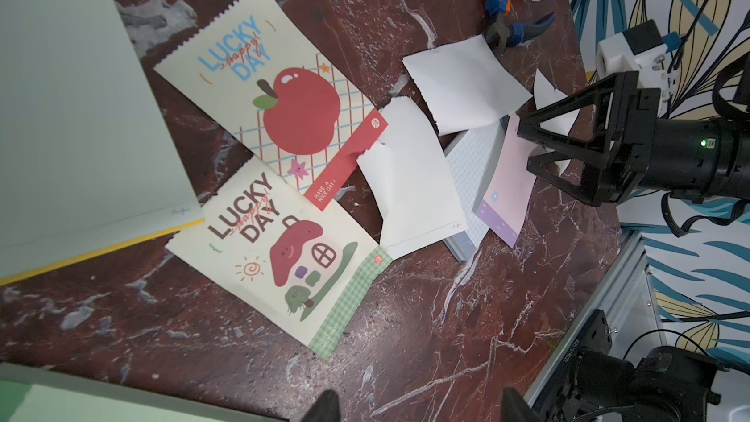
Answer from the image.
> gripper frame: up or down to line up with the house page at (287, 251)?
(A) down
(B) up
A
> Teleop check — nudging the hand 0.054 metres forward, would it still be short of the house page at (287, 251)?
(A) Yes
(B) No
A
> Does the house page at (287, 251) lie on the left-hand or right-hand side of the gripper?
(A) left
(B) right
A
